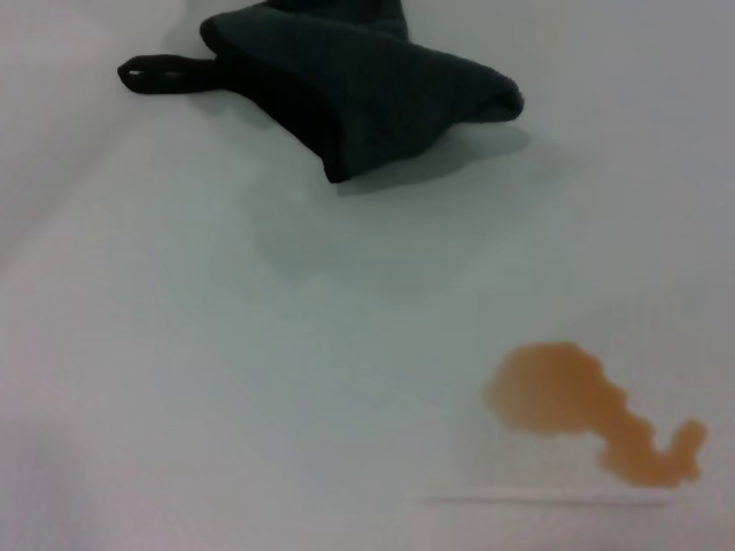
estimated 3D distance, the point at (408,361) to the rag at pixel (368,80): 11 cm.
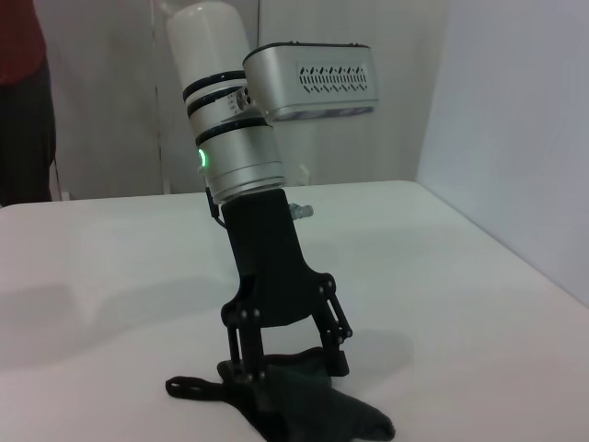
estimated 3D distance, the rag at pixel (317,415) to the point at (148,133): 153 cm.
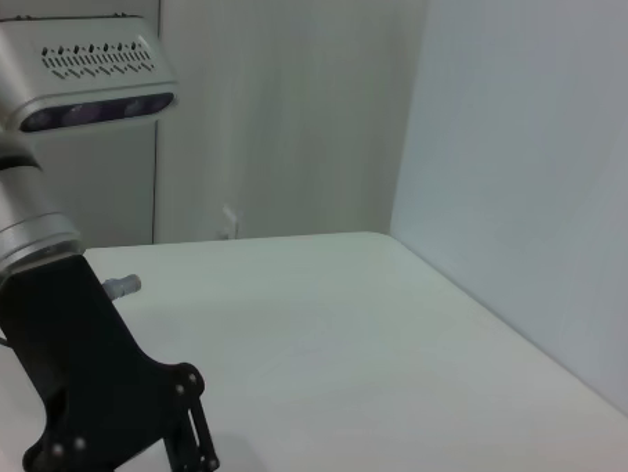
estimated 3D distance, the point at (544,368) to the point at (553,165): 15 cm.
